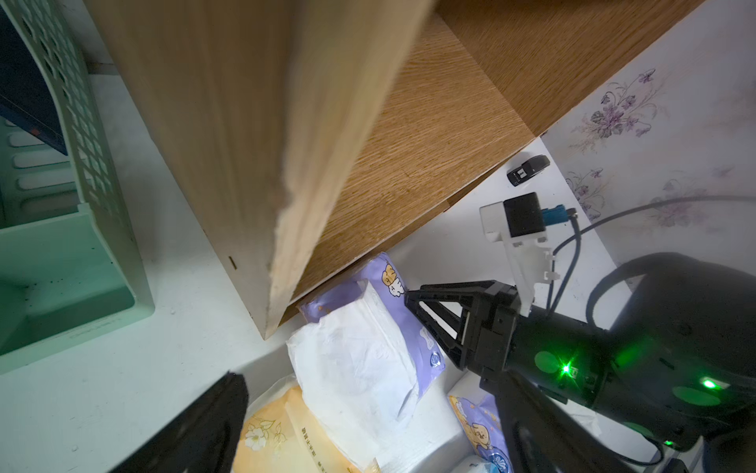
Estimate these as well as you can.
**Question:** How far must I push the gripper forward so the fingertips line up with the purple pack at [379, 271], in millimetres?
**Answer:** 167 millimeters from the fingertips.

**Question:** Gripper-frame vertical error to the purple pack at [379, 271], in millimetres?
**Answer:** Move the gripper 70 millimeters down.

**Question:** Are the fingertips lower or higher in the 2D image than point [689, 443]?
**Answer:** The fingertips are higher in the 2D image.

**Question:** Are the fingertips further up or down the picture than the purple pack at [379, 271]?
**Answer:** In the picture, the fingertips appear further down.

